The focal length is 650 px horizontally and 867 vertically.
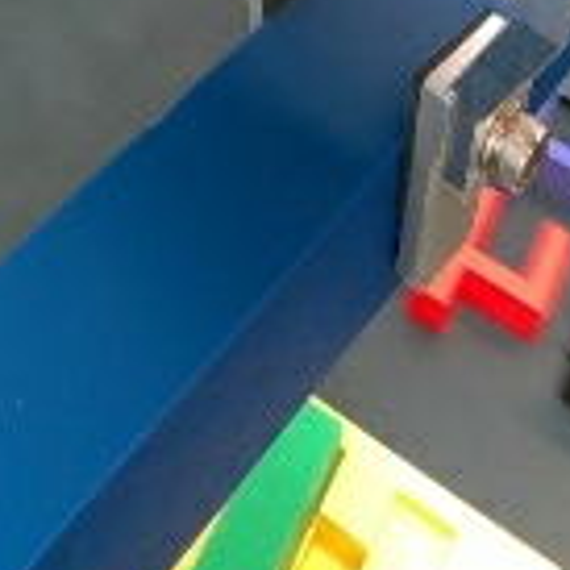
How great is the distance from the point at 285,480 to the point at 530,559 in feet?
0.464

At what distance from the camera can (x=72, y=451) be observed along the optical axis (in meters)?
0.100

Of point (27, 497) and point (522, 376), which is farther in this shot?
point (522, 376)

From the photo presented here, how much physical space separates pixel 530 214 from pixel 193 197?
47.3cm

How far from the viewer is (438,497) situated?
1.225 ft

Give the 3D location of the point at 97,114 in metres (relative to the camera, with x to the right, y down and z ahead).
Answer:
(-0.130, -0.089, 0.464)

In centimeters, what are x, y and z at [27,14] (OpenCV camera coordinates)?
(-16.9, -13.3, 43.8)

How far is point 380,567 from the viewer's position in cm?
36.2

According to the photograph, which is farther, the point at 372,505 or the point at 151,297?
the point at 372,505

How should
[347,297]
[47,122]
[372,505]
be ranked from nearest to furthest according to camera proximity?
[347,297]
[372,505]
[47,122]

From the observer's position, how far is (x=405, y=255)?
143 millimetres

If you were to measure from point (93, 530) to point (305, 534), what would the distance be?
282 millimetres

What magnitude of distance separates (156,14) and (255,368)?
41.9cm

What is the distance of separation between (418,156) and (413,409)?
1.147 ft

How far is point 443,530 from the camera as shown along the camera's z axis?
1.212 feet

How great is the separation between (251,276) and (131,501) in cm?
3.5

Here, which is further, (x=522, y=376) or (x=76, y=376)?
(x=522, y=376)

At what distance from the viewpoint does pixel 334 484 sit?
37.9 centimetres

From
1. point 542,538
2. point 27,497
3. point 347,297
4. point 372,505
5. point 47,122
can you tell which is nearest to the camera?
point 27,497

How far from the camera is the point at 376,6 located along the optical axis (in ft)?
0.490

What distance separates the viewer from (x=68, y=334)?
11.0 centimetres

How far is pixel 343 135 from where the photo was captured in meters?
0.131

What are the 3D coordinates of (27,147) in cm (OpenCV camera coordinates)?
(-16.7, -6.7, 43.3)
